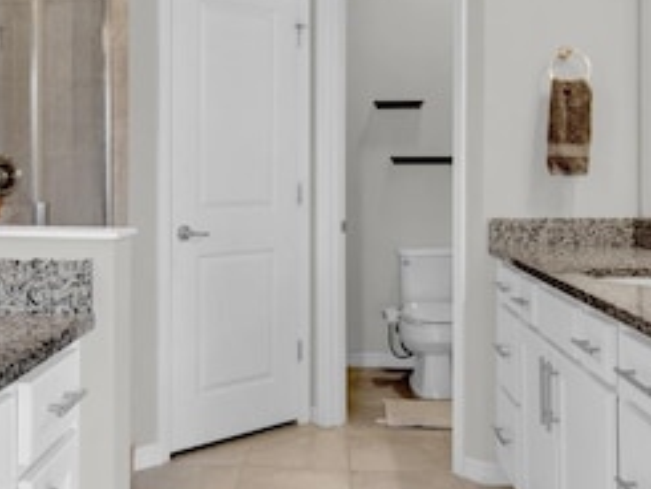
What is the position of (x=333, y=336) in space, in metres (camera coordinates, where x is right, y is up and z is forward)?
(0.02, -0.42, 4.03)

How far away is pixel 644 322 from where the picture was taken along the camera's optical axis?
1.76 m

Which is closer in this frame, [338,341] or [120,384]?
[120,384]

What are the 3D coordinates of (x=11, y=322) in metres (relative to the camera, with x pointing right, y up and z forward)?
(-0.59, -0.14, 1.53)

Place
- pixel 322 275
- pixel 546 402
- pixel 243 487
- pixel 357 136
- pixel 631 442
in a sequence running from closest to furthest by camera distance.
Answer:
pixel 631 442 → pixel 546 402 → pixel 243 487 → pixel 322 275 → pixel 357 136

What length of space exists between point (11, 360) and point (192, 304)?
7.70ft

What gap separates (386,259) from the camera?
16.7 feet

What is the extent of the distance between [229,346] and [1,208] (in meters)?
1.20

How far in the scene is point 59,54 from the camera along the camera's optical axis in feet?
10.3

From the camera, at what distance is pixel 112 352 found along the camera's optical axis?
64.8 inches

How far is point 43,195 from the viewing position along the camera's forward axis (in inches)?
125

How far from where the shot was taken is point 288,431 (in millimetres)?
3948

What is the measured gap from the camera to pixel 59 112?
127 inches

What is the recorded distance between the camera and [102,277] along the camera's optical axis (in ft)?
5.34

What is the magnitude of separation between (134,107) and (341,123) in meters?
1.05

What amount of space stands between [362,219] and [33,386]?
380 centimetres

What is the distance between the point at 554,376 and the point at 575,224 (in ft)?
3.15

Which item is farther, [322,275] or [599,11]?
[322,275]

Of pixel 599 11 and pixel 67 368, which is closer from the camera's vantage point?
pixel 67 368

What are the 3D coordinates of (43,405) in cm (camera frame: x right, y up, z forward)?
(-48, -27, 141)

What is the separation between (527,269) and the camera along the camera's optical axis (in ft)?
9.22

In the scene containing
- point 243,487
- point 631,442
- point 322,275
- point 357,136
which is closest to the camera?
point 631,442

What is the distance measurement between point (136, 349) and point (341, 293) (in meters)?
1.09
